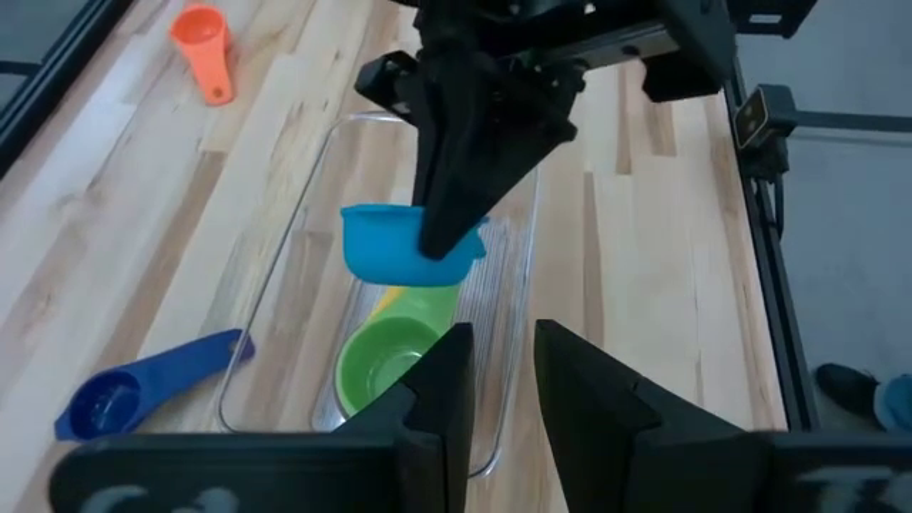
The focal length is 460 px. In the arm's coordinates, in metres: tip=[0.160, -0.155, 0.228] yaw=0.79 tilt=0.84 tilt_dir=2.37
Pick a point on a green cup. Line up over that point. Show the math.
Green cup: pixel (391, 341)
Spot straight below the gripper: (480, 454)
Offset right in the image ≈ -0.063 m
Offset up in the image ≈ 0.071 m
Image right, in the arm's axes = (cos(yaw), sin(yaw)) = (cos(0.79), sin(0.79)) = (0.704, 0.710)
Image up, in the arm's axes = (-sin(yaw), cos(yaw)) = (-0.710, 0.704)
Move = offset right · image right + offset up · image up = -0.063 · (0.704, 0.710) + 0.071 · (-0.710, 0.704) = (-0.095, 0.005) m
New position = tip + move = (0.160, -0.155) + (-0.095, 0.005) = (0.065, -0.150) m
Distance to move = √((-0.095)² + 0.005²) = 0.095 m
Lined up already (within 0.02 m)? 0.095 ≥ 0.02, so no
